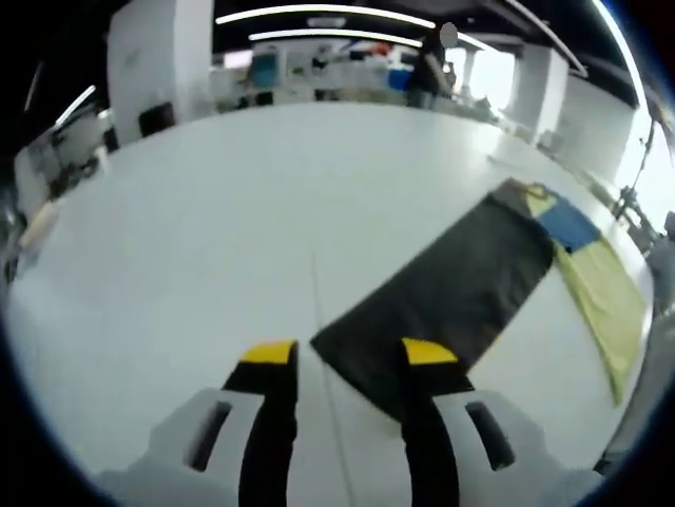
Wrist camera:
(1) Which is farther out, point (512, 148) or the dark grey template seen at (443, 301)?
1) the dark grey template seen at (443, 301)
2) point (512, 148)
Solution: 2)
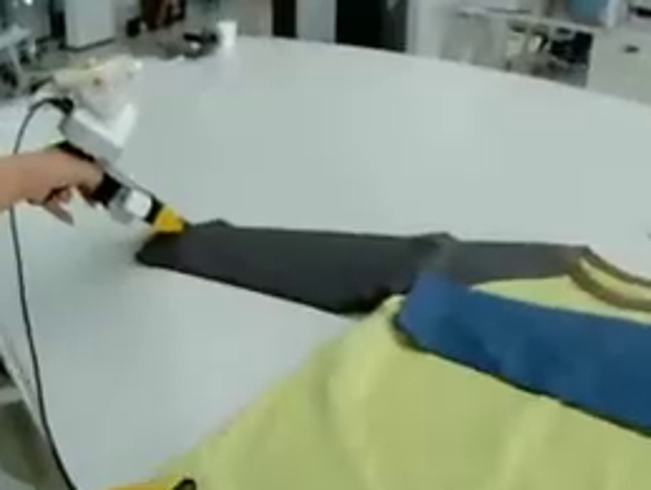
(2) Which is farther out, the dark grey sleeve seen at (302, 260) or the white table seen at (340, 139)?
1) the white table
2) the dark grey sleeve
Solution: 1)
